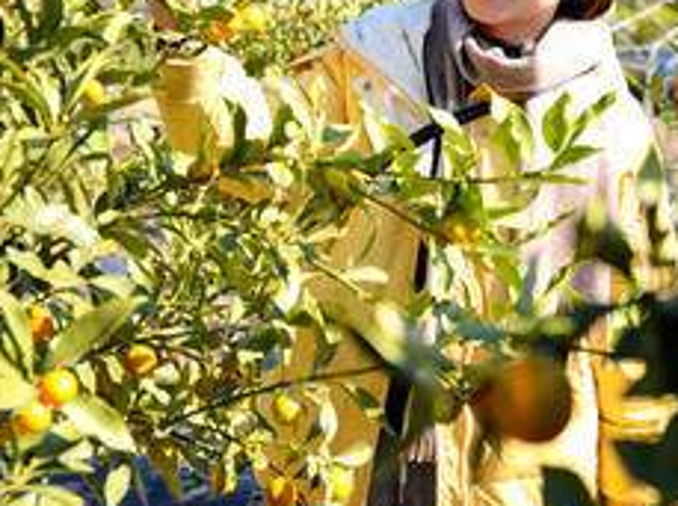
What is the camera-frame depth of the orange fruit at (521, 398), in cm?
48.3
